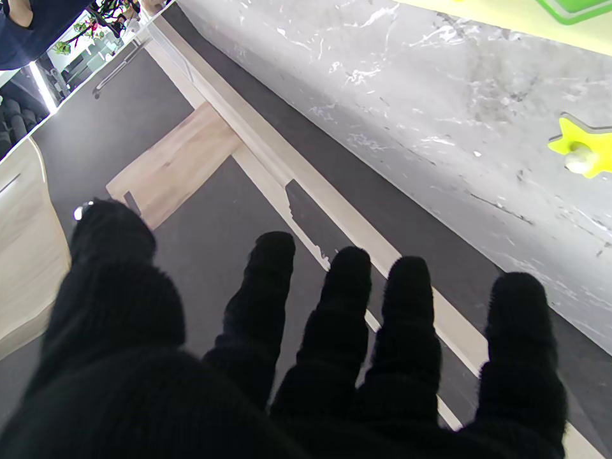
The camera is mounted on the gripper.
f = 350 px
Query: Tell me if the spot at pixel (x=453, y=304) is farther away than the spot at pixel (x=595, y=222).
Result: Yep
Query: Compare the spot at pixel (x=261, y=80) with the spot at pixel (x=608, y=91): which one is closer to the camera? Reply in plain English.
Result: The spot at pixel (x=608, y=91) is nearer the lens.
Query: Give me the depth of the spot at pixel (x=411, y=170). Reply in plain English.
Result: Roughly 372 millimetres from the viewpoint.
Query: From where this photo was taken, how far away is the spot at pixel (x=26, y=259)? Reply in plain English.
Result: Close to 684 millimetres.
Query: Can you estimate how far the spot at pixel (x=26, y=259) is from the spot at pixel (x=470, y=54)? Reply in plain English.
Result: Just about 852 millimetres.
